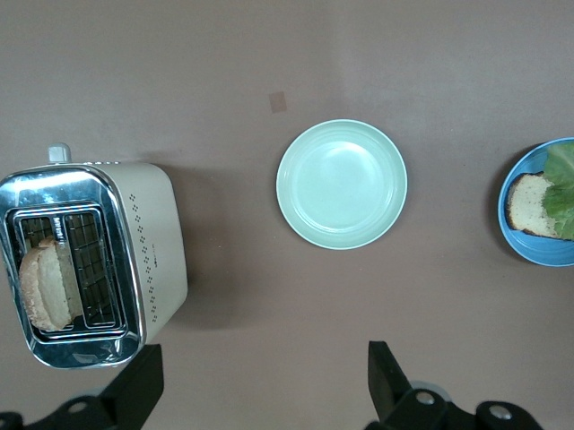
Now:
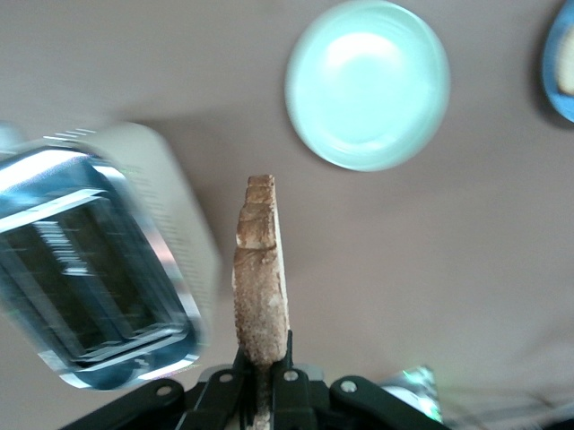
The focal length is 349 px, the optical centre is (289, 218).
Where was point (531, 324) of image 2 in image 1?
out of view
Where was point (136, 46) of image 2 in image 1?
[175, 112]
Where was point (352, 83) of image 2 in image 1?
[332, 177]
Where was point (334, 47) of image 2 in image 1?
[322, 147]
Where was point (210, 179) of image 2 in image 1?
[201, 223]
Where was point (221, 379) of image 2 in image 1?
on the gripper
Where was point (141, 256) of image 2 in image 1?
[114, 263]
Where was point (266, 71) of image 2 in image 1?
[267, 152]
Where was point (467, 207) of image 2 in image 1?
[418, 308]
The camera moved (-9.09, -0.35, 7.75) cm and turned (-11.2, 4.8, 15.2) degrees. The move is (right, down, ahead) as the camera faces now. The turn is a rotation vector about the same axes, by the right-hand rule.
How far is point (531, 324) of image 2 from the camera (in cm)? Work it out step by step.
In image 1: out of view, so can't triangulate
Estimated depth ~ 63.0 cm
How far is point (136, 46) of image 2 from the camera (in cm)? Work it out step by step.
In image 1: (175, 112)
Lens distortion: small
Without the rotation = (175, 112) rotated by (11.2, -4.8, -15.2) degrees = (95, 70)
Shift in x = 95 - 136 = -41 px
Pixels from centre = 95 - 289 = -194 px
Depth = (focal length * move right - pixels from centre * move ahead) / shift = (349 * (-9.09) - (-194) * 7.75) / (-41) = (-3172.41 - (-1503.5)) / (-41) = -1668.91 / (-41) = 40.7 cm
